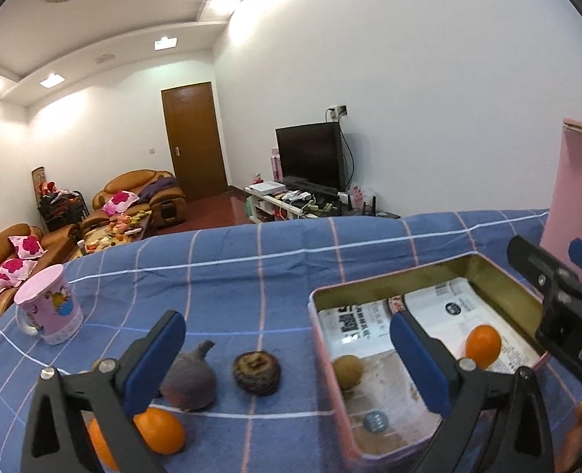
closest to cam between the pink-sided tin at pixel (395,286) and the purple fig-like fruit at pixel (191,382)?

Going with the purple fig-like fruit.

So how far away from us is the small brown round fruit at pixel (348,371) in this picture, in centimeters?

About 15.4 centimeters from the camera.

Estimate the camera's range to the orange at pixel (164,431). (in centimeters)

Roughly 10.7 centimeters.

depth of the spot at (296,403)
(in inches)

6.1 inches from the camera.

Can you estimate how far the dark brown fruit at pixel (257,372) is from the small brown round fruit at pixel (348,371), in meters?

Straight line: 0.067 meters.

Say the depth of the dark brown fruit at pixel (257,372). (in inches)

It's 6.5 inches away.

